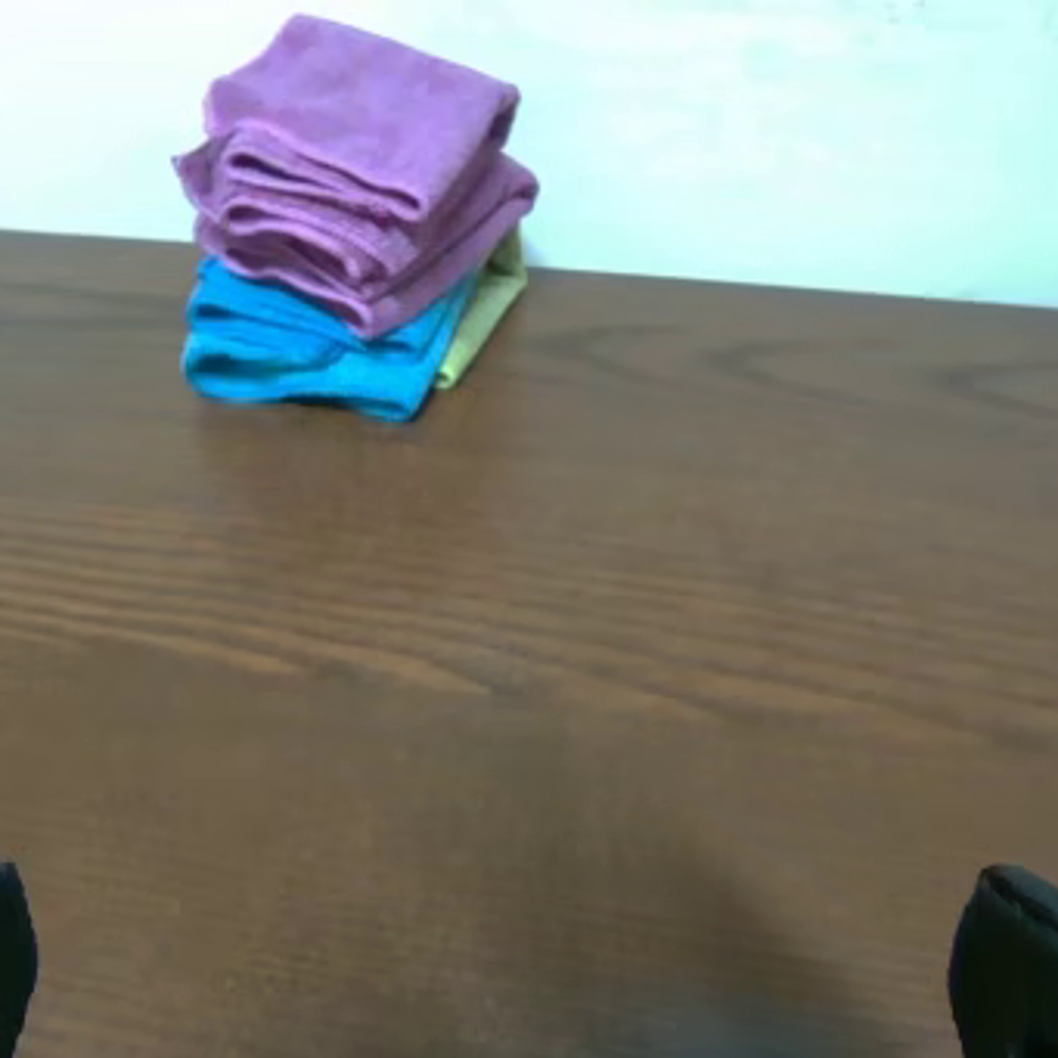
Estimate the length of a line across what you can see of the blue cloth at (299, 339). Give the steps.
Actual size ≈ 11.5 cm
Endpoints: (191, 333), (445, 348)
Apparent size = √((445 - 191)² + (348 - 333)²) = 254 px
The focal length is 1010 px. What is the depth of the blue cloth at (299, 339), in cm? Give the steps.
Distance = focal length × actual size / apparent size = 1010 × 11.5 / 254 = 45.7 cm
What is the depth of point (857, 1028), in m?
0.245
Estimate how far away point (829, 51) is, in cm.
54.4
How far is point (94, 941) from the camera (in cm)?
25.9
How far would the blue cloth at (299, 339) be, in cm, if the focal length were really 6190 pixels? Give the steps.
Distance = focal length × actual size / apparent size = 6190 × 11.5 / 254 = 280.3 cm
